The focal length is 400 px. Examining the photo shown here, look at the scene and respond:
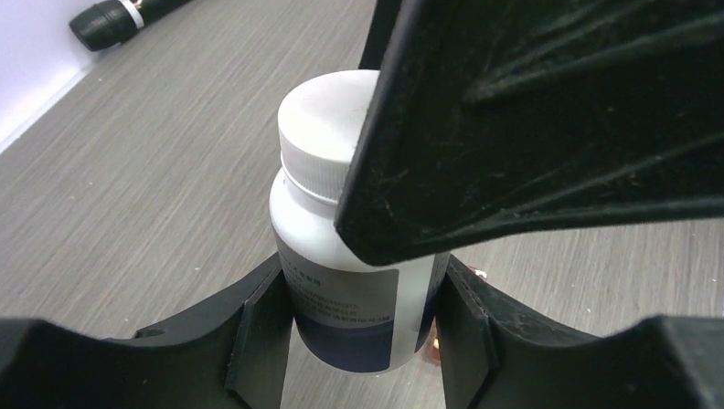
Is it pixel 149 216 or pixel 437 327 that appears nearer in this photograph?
pixel 437 327

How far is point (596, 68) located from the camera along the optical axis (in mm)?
46

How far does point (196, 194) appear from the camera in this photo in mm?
396

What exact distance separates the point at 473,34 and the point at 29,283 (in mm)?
447

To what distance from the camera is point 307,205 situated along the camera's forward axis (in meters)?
0.090

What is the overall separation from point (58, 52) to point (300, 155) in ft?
1.792

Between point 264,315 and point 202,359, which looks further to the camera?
point 264,315

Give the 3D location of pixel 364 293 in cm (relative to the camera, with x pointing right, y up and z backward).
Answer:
(0.1, -2.2, -9.8)

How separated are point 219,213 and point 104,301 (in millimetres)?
123

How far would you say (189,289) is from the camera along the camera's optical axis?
0.350m

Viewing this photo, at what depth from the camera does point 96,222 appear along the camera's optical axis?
0.382 metres

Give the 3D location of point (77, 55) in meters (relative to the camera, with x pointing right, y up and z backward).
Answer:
(-0.345, 0.181, -0.484)

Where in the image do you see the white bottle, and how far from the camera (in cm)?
[348, 297], 9.9 cm

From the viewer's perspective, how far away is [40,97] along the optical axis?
460mm

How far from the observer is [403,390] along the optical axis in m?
0.308

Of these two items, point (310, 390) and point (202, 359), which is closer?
point (202, 359)

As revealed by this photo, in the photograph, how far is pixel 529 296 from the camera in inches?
13.44

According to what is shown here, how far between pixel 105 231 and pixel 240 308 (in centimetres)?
36.1
